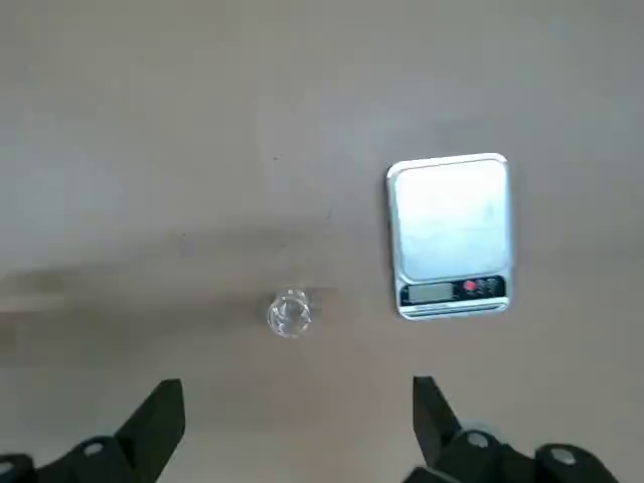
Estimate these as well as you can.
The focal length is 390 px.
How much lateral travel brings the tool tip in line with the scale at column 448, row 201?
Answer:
16.0 cm right.
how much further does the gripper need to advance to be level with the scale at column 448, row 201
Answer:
~32.9 cm.
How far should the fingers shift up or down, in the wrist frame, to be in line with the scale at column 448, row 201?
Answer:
6.8 cm up.
